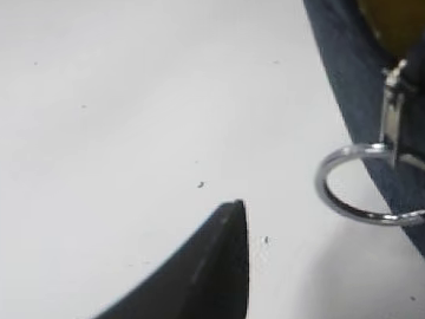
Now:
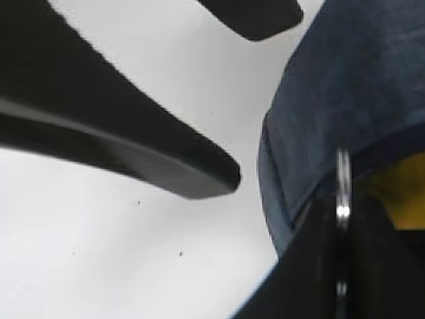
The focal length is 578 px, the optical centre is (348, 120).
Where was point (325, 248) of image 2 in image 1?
on the gripper
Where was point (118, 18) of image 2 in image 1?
[148, 0]
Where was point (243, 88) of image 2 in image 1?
[306, 36]
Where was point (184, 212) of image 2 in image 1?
[261, 198]
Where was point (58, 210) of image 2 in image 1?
[106, 229]
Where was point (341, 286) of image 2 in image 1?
on the gripper
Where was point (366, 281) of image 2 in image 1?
on the gripper
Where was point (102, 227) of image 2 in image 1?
[161, 238]
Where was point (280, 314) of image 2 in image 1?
on the gripper
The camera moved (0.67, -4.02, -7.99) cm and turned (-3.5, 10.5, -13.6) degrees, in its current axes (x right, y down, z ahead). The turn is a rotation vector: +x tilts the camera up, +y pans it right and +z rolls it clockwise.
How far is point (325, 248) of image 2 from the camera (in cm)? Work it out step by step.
Match in image 1: it moves with the camera, so can't triangulate
Estimated depth ≈ 9.5 cm
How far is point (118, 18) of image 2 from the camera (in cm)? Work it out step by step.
Match in image 1: (148, 0)
Lens distortion: small
With the camera's turn undone = (148, 0) rotated by (3.5, -10.5, 13.6) degrees = (59, -110)
Shift in y = -110 - 18 = -128 px
Pixels from centre = -110 - 120 = -230 px
Depth = (focal length * move down - pixels from centre * move ahead) / shift = (578 * (-4.02) - (-230) * (-7.99)) / (-128) = (-2323.56 - 1837.7) / (-128) = -4161.26 / (-128) = 32.5 cm
